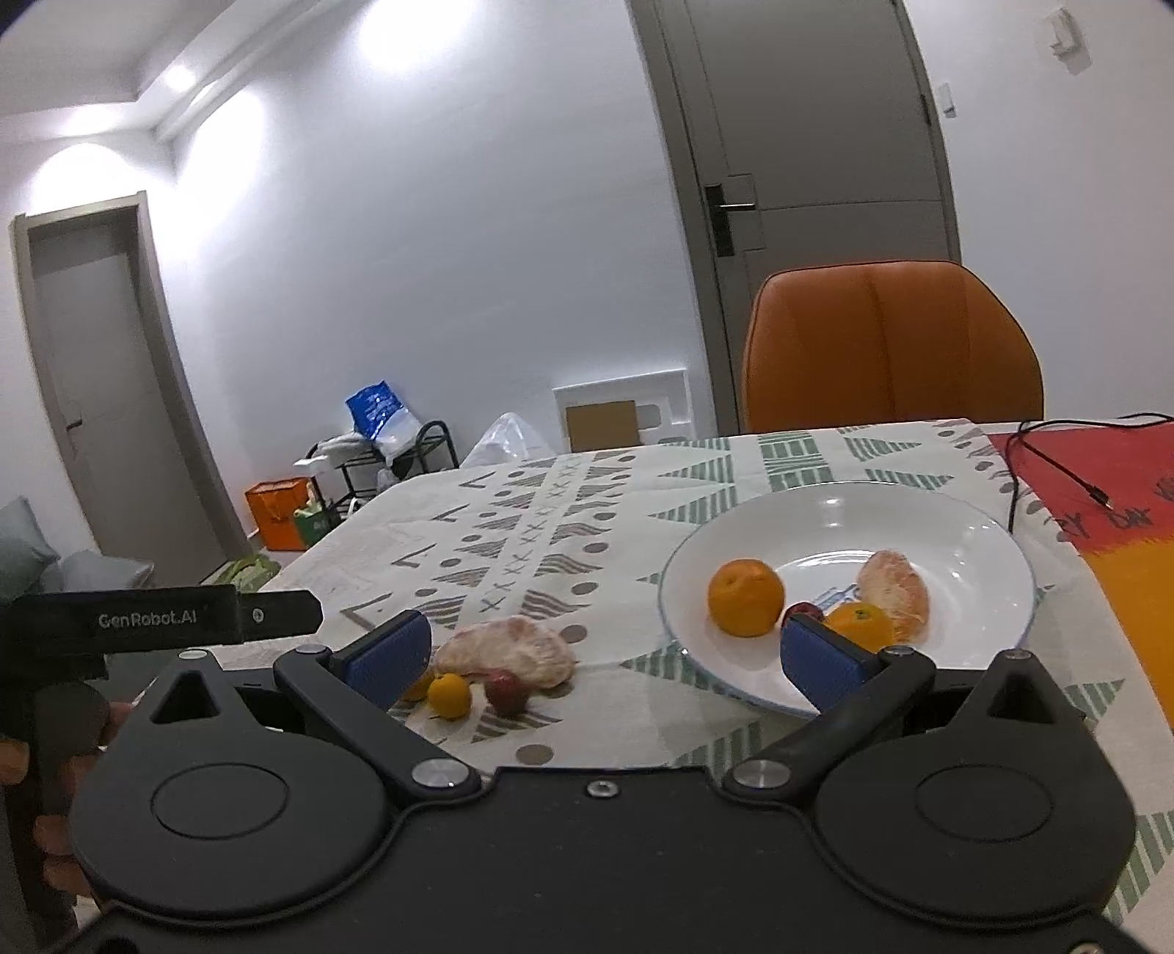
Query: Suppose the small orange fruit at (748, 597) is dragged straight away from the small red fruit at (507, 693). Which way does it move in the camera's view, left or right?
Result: Right.
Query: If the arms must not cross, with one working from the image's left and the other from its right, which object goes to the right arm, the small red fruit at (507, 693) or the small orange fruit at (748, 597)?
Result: The small orange fruit.
